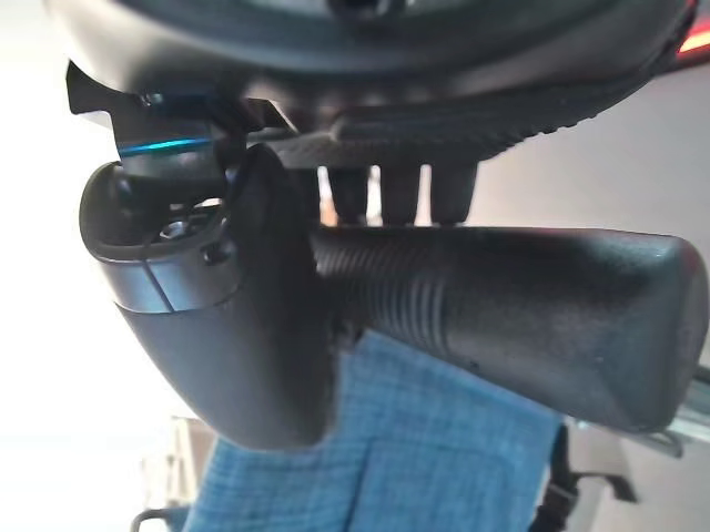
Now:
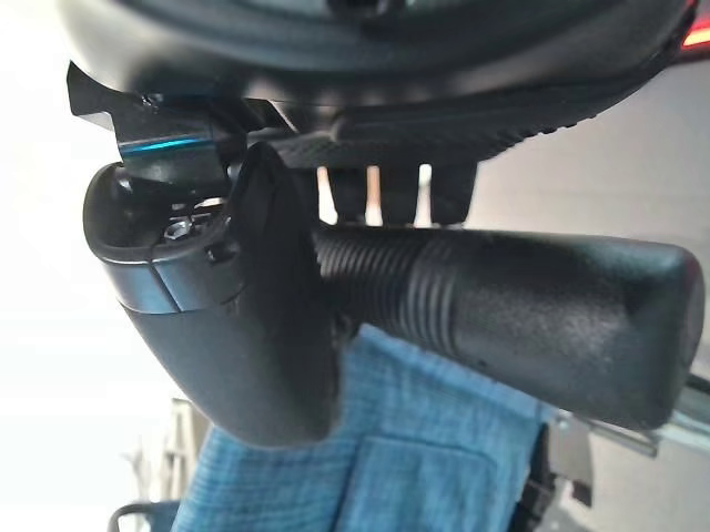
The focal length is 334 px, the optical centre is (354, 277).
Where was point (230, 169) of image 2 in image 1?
on the gripper
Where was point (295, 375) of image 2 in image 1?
on the gripper
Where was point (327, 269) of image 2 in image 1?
moved
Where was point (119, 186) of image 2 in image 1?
on the gripper
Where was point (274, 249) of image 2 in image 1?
on the gripper
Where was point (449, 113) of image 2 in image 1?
on the gripper
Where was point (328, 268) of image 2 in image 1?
moved
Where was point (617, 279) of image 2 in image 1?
on the gripper
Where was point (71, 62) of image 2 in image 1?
on the gripper
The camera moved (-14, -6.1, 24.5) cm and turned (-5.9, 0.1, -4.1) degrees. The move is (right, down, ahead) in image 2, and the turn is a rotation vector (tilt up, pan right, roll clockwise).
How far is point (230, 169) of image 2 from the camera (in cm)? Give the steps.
In image 1: it moves with the camera, so can't triangulate
Depth by eye: about 6.4 cm
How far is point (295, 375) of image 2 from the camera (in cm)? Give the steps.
In image 1: it moves with the camera, so can't triangulate
Depth by eye: about 8.5 cm
